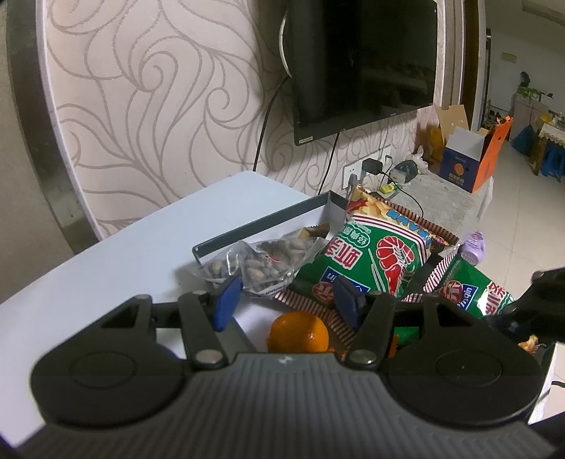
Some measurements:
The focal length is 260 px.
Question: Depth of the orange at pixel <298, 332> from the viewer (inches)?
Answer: Somewhere near 6.2 inches.

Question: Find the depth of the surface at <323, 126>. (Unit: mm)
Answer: Around 603 millimeters.

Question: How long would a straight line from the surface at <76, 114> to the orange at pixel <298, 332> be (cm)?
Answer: The distance is about 45.6 centimeters.

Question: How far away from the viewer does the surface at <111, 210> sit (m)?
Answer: Approximately 0.420 meters.

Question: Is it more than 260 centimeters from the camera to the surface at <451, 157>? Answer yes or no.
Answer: No.

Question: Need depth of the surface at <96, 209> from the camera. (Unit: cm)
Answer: Maybe 39.8 centimeters.

